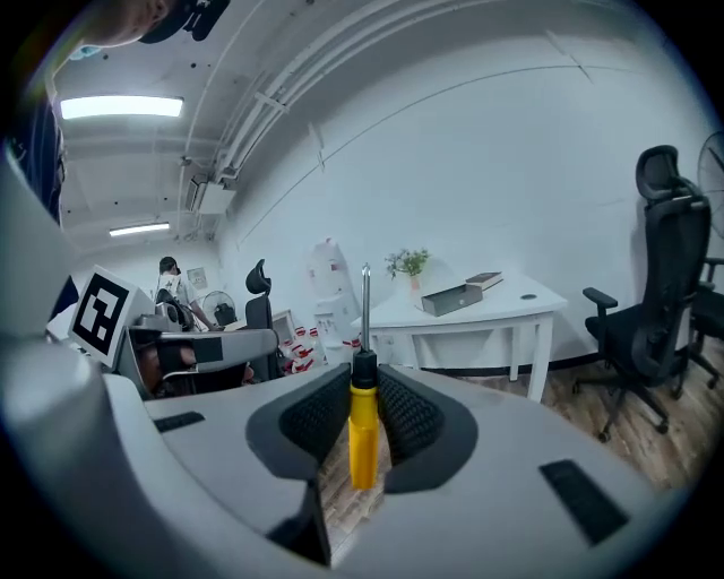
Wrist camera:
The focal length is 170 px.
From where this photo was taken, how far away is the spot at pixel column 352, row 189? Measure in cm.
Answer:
142.4 centimetres.
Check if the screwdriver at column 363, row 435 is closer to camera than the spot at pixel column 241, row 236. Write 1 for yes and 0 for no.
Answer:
1
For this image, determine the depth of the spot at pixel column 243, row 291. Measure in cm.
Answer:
341.8 centimetres.
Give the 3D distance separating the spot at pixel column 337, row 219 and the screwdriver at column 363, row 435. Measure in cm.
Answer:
167.2 centimetres.
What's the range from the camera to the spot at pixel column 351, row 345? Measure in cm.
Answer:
136.7 centimetres.
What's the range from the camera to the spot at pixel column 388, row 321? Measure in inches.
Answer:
30.4 inches.
